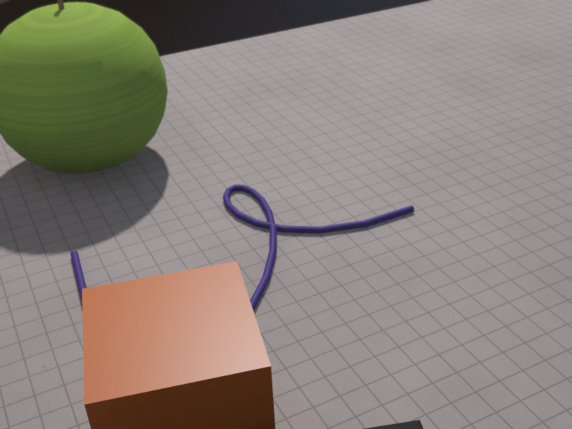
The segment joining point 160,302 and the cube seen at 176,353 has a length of 2.1cm.
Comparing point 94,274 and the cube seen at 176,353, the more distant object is point 94,274.
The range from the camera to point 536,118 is 38.8cm.
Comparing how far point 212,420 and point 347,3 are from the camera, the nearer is point 212,420.
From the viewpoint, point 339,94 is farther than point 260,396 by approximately 24.1cm.
